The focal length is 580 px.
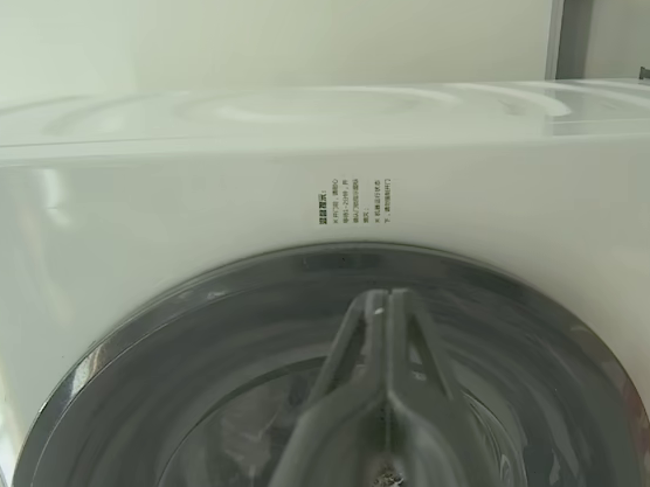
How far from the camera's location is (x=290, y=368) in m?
0.426

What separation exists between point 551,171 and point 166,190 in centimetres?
24.7

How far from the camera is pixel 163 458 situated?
17.41 inches

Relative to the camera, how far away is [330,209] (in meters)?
0.380

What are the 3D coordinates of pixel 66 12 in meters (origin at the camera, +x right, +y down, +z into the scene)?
(-0.358, -0.322, 0.897)

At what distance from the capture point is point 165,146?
0.378m

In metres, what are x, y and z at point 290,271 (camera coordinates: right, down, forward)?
(-0.021, 0.018, 0.375)

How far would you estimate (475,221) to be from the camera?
38.2 cm

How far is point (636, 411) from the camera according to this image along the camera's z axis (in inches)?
16.09

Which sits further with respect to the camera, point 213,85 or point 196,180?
point 213,85

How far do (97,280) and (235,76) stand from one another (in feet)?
1.980

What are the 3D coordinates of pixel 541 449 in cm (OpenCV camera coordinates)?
(17.1, 16.3, 42.6)

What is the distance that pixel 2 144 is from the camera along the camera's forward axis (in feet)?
1.420

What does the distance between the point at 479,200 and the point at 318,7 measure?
624mm

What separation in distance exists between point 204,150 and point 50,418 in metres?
0.208

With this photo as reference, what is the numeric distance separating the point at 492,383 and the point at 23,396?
1.079ft

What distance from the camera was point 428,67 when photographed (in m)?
0.931

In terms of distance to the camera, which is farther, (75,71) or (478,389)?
(75,71)

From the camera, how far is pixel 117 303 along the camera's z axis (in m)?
0.398

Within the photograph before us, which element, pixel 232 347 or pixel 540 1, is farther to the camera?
pixel 540 1

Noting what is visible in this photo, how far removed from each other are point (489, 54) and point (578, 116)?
517 mm
